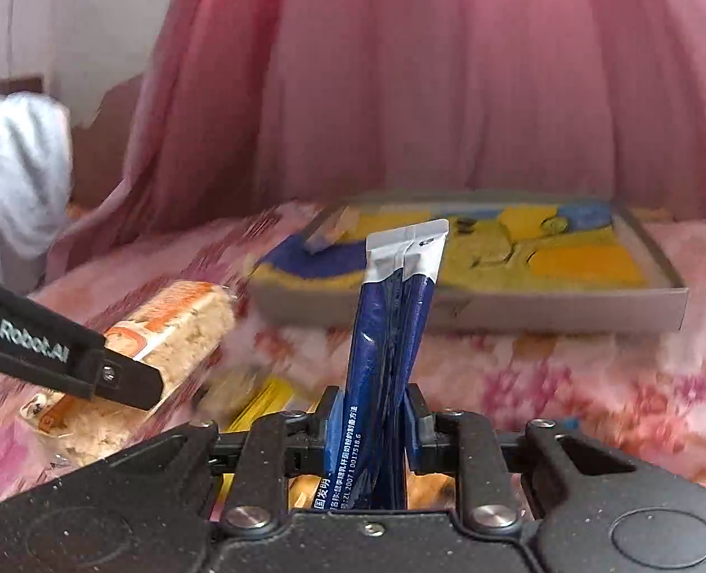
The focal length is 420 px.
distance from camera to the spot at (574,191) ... 22.9 in
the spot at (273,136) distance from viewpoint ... 26.2 in
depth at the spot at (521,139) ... 22.9 in
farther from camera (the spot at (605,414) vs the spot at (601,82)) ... the spot at (601,82)
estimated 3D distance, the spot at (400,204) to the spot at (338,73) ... 10.0 in
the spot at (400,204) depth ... 21.2 in
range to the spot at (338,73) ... 23.7 in
